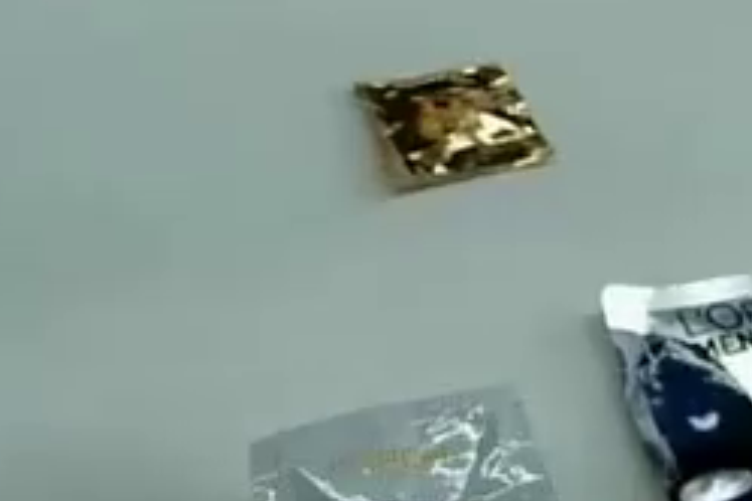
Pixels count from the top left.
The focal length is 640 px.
the gold foil packet distance to camera	23.7cm
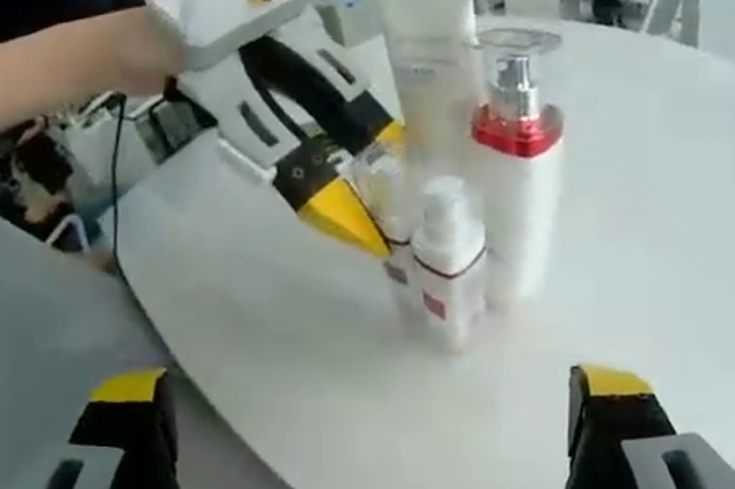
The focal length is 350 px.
the bottle at (x=450, y=236) distance to camera	14.0cm
